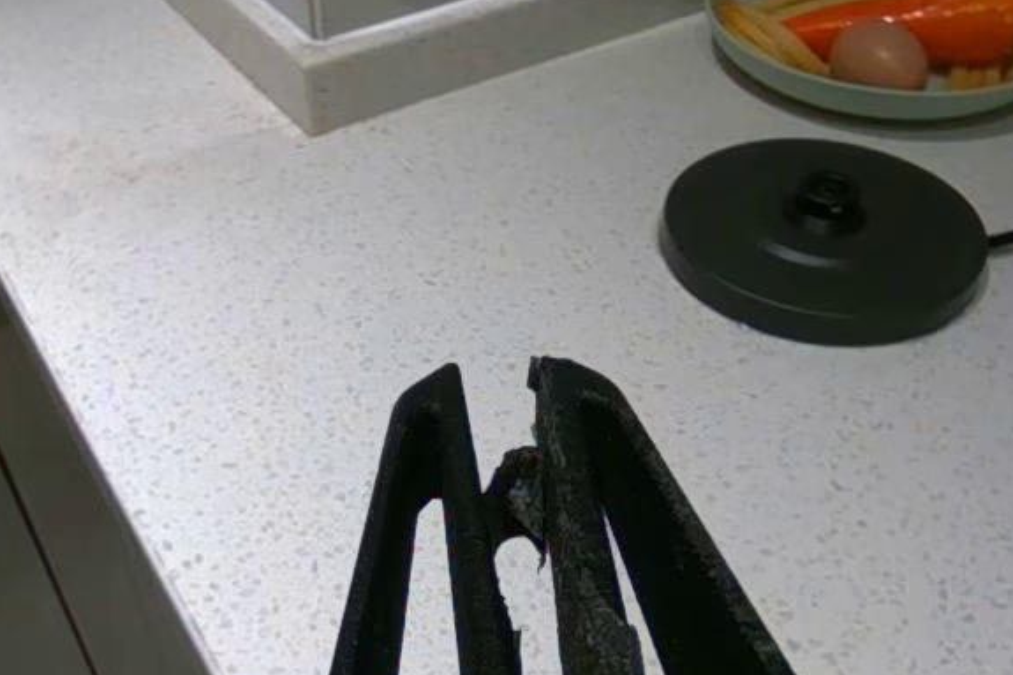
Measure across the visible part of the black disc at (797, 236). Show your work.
Real span ≈ 14.0 cm
Endpoints: (664, 210), (982, 273)
Span in pixels = √((982 − 664)² + (273 − 210)²) = 324 px
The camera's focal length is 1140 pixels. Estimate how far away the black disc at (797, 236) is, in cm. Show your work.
Depth = focal length × real span ÷ span in pixels = 1140 × 14.0 ÷ 324 = 49.3 cm
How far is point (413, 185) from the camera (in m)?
0.575
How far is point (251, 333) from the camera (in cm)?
49.5
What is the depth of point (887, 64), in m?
0.586
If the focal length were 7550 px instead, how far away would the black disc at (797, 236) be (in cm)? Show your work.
Depth = focal length × real span ÷ span in pixels = 7550 × 14.0 ÷ 324 = 326.2 cm
